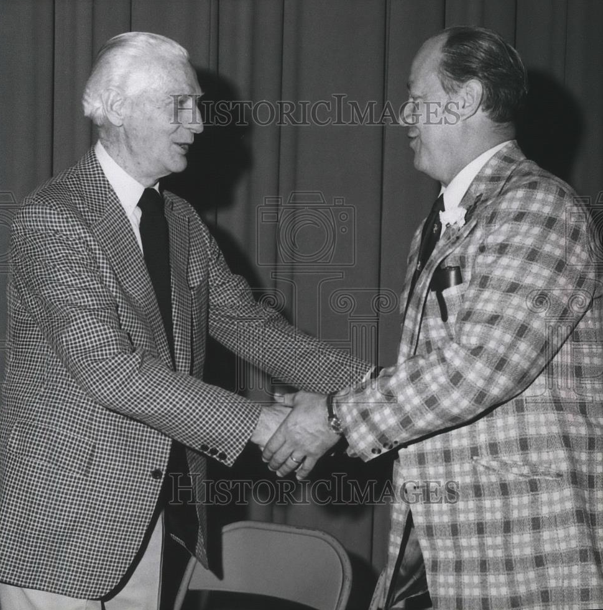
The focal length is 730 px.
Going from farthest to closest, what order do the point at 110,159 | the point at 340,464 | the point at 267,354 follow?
the point at 340,464 > the point at 267,354 > the point at 110,159

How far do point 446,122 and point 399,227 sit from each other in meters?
0.74

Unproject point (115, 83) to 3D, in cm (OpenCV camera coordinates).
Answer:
(-44, -52, 171)

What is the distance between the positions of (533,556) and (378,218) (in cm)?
122

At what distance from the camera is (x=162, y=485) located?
1596 mm

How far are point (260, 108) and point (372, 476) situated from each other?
126 cm

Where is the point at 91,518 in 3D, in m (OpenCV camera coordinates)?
(-0.44, 0.45, 1.53)

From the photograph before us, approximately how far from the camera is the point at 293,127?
7.58 ft

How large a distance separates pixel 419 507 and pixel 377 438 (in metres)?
0.16

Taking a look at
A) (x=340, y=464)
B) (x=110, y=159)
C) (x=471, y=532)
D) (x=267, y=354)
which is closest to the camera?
(x=471, y=532)

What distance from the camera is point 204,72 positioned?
221cm

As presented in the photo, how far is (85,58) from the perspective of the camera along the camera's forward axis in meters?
2.17

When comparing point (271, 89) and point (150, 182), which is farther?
point (271, 89)

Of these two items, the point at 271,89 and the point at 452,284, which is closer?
the point at 452,284

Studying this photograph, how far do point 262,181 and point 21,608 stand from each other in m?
1.36

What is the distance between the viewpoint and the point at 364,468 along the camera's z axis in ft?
8.03

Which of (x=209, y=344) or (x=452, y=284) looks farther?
(x=209, y=344)

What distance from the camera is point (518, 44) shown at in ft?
7.74

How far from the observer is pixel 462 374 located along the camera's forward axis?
1446 millimetres

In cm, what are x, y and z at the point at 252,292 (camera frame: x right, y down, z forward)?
(-15, -4, 230)

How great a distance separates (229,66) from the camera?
223 centimetres

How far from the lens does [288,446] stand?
1695 mm

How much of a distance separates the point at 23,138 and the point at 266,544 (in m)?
1.38
